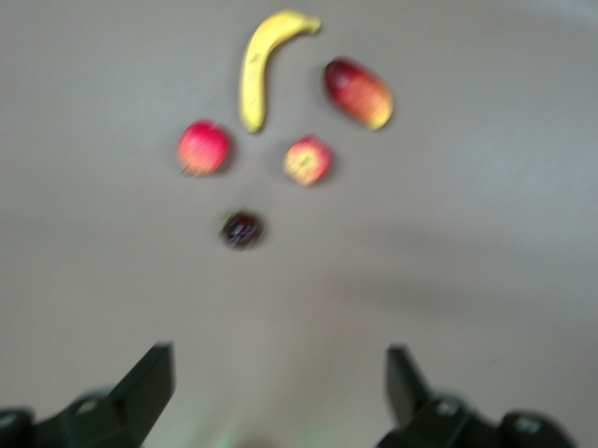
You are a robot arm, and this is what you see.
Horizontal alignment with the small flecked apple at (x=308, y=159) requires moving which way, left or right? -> Relative to my fingers, the small flecked apple at (x=308, y=159) is on my right.
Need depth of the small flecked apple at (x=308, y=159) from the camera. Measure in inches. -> The small flecked apple at (x=308, y=159) lies at roughly 21.2 inches from the camera.
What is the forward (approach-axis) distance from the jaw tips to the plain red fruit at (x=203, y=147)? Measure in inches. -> In the pointing direction, the distance still to close between the jaws and the plain red fruit at (x=203, y=147) is 15.5 inches.
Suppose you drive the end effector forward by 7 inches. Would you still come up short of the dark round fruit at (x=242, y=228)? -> Yes
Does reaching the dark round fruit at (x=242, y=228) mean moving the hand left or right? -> The dark round fruit at (x=242, y=228) is positioned to the gripper's left.
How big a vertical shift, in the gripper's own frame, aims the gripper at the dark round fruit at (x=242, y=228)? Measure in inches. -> Looking through the wrist camera, the vertical separation between the gripper's forward line and the dark round fruit at (x=242, y=228) is 1.0 inches up.
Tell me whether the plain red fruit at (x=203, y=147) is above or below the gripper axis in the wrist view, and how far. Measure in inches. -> In the eye-in-hand camera, the up/down gap between the gripper's aim and the plain red fruit at (x=203, y=147) is 5.9 inches up.
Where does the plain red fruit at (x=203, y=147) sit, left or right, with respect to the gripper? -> To bring the tool in line with the plain red fruit at (x=203, y=147), nudge it left.
